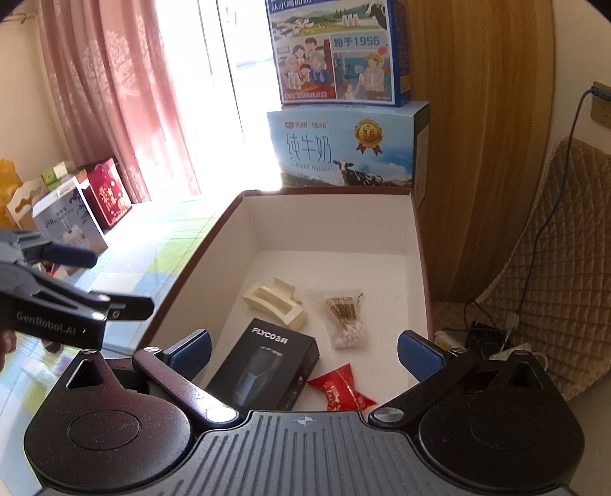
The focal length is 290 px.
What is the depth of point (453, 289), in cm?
78.6
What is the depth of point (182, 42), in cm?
108.1
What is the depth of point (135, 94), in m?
1.216
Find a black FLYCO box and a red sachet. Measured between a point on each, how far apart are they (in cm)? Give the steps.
Black FLYCO box: pixel (266, 371), depth ≈ 27.0 cm
Red sachet: pixel (338, 383), depth ≈ 26.8 cm
Difference across the image ≈ 7.2 cm
Depth difference = 27.0 - 26.8 = 0.2 cm
Straight-line distance = sqrt(difference across the image^2 + depth difference^2) = sqrt(7.2^2 + 0.2^2) = 7.2 cm
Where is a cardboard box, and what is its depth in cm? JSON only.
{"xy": [336, 50], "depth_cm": 35.6}
